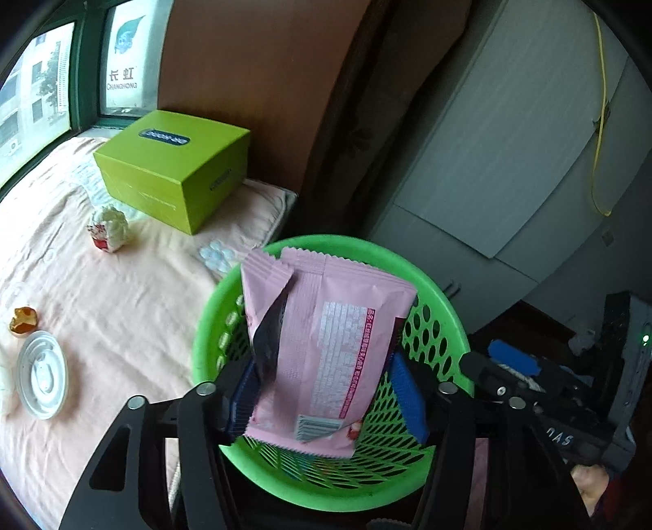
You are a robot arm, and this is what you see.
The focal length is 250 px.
- distance the green perforated plastic basket seen at (432, 285) to the pink-sheeted bed seen at (122, 293): 36 cm
- the lime-green cardboard box seen at (175, 163) distance from the pink foil snack wrapper seen at (322, 347): 26 cm
- extra depth of the lime-green cardboard box seen at (175, 163) over the pink foil snack wrapper seen at (322, 347): 13 cm
- camera depth of the pink-sheeted bed seen at (122, 293): 21 cm
- the spot at pixel (216, 85) observed depth: 26 cm
